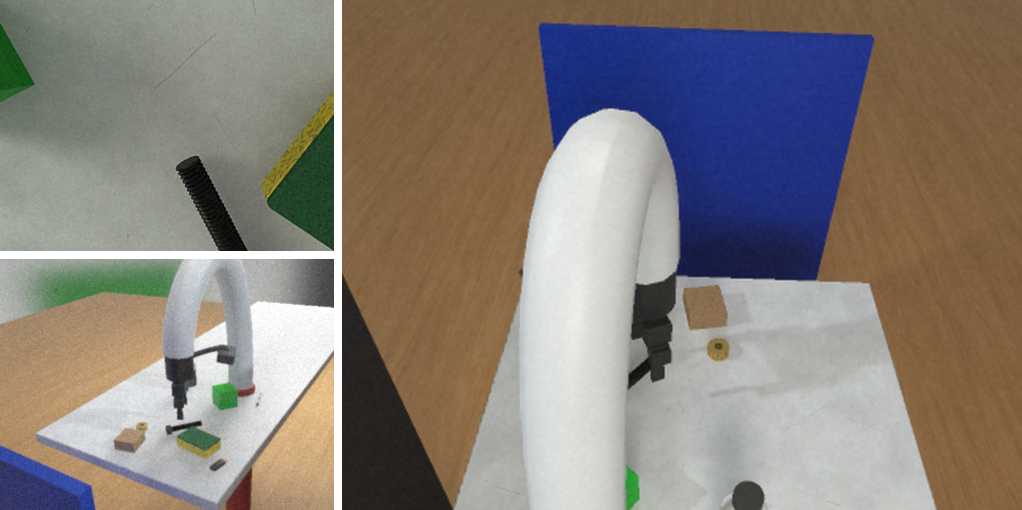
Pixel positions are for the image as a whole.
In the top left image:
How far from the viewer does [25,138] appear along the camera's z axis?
21.8 centimetres

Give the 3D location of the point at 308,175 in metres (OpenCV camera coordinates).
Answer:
(0.075, 0.026, 0.168)

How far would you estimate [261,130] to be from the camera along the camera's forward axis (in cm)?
19.6

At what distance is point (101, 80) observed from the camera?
0.668ft

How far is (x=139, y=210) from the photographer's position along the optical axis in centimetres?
21.8

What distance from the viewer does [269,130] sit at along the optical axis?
0.642 ft

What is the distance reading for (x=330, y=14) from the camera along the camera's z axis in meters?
0.177

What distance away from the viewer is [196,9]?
187mm

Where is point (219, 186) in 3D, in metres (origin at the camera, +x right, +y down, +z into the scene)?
(0.033, 0.039, 0.208)

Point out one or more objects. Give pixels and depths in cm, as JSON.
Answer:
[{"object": "bolt", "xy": [225, 236], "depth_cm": 19.3}]

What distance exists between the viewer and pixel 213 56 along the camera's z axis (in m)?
0.191
